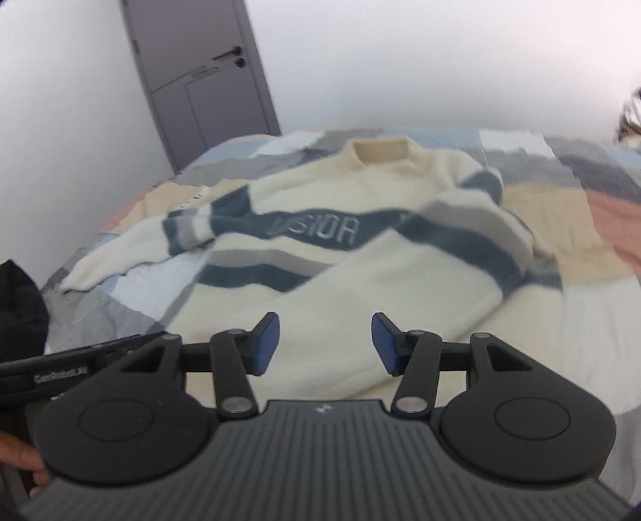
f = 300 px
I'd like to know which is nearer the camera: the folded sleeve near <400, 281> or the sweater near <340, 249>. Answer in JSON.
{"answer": "folded sleeve"}
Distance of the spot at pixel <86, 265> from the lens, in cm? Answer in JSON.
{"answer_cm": 51.8}
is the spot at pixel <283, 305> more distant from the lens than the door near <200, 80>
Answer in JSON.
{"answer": false}
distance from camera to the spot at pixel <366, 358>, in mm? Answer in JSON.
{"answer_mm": 231}
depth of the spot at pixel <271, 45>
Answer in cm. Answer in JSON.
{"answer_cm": 116.4}
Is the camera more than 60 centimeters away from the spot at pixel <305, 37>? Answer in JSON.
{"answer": true}
